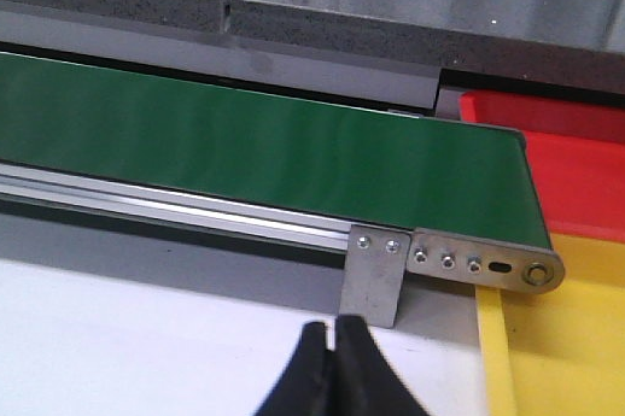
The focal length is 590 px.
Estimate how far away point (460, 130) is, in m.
0.431
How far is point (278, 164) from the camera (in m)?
0.364
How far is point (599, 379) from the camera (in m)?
0.329
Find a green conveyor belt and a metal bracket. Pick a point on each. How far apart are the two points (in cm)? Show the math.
Green conveyor belt: pixel (132, 127), depth: about 38.6 cm
Metal bracket: pixel (375, 259), depth: about 32.7 cm
Offset across the image: about 17.3 cm
Depth offset = 38.6 - 32.7 = 5.9 cm
Distance = sqrt(offset across the image^2 + depth offset^2) = sqrt(17.3^2 + 5.9^2) = 18.3 cm
